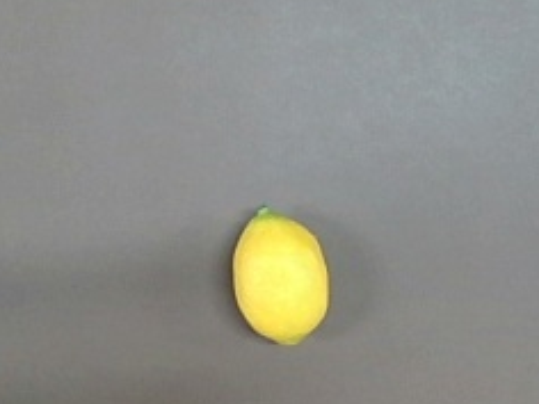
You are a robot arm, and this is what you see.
Question: How wide must the gripper open to fit around the lemon (cm)? Leave out the unit.
Answer: 5.9

